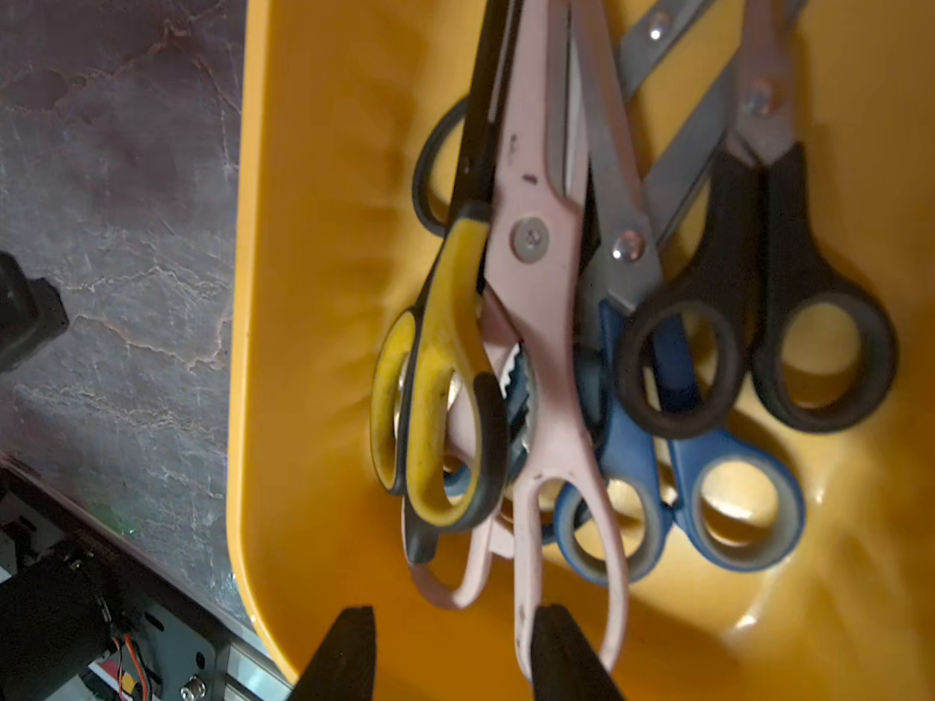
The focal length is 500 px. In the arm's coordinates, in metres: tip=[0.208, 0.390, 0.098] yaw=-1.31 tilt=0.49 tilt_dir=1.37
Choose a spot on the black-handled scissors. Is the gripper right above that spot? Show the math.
Black-handled scissors: pixel (761, 261)
Going straight down, the gripper lands at: (534, 496)
Offset right in the image ≈ 0.049 m
Offset up in the image ≈ 0.063 m
Image right, in the arm's axes = (cos(yaw), sin(yaw)) = (cos(-1.31), sin(-1.31)) = (0.258, -0.966)
Image up, in the arm's axes = (-sin(yaw), cos(yaw)) = (0.966, 0.258)
Move = offset right × image right + offset up × image up = 0.049 × (0.258, -0.966) + 0.063 × (0.966, 0.258) = (0.073, -0.031) m
Target = tip + move = (0.208, 0.390) + (0.073, -0.031) = (0.281, 0.359) m
Length of the move = √(0.073² + (-0.031)²) = 0.079 m
Lined up (within 0.02 m)? 0.079 ≥ 0.02, so no
